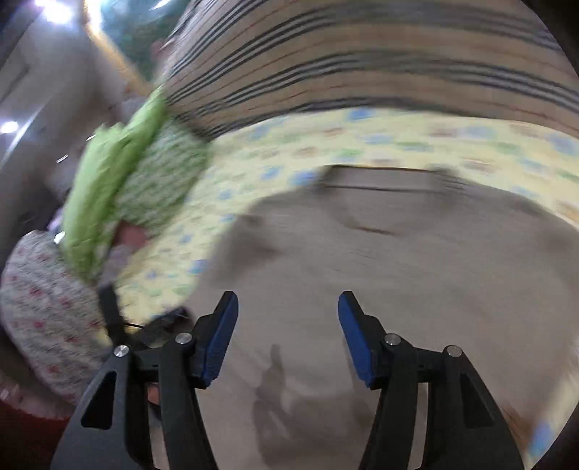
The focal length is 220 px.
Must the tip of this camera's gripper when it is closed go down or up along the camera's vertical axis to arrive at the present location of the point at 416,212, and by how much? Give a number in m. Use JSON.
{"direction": "up", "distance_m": 0.063}

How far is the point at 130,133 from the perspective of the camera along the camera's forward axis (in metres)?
0.523

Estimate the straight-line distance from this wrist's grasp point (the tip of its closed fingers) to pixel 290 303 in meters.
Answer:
0.099

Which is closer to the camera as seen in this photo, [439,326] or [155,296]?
[439,326]

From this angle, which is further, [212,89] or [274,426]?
[212,89]

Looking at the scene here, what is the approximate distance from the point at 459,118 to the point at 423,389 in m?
0.308

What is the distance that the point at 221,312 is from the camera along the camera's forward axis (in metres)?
0.099

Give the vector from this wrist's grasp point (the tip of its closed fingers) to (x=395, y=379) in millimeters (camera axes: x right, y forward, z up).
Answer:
(33, -74, -8)

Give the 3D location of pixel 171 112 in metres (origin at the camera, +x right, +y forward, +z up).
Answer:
(-0.390, 0.590, 0.427)

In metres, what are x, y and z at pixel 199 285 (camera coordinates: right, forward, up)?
(-0.125, 0.299, -0.066)

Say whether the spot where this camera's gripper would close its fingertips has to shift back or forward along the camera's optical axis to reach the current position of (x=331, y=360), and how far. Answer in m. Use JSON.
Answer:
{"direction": "forward", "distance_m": 0.042}

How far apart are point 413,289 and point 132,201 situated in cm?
73.0

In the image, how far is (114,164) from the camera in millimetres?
501

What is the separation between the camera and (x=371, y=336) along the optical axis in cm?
8.0

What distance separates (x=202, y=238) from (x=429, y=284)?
1.359ft

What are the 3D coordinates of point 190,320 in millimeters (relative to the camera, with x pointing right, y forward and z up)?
(-132, 269, -110)

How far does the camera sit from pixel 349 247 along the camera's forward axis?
22.6 centimetres

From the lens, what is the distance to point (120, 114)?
1510 mm

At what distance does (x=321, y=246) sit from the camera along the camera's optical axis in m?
0.248

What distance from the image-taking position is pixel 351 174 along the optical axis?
257 mm

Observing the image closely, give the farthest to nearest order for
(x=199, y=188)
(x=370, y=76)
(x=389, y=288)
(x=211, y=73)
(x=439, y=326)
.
(x=199, y=188)
(x=211, y=73)
(x=370, y=76)
(x=389, y=288)
(x=439, y=326)

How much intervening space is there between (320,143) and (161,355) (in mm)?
340

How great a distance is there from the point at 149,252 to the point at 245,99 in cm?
50.1

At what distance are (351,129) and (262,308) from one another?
27.5cm

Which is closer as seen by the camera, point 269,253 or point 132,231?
point 269,253

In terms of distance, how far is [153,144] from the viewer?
1.896ft

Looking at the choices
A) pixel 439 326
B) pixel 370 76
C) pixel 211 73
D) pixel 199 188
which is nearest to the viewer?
pixel 439 326
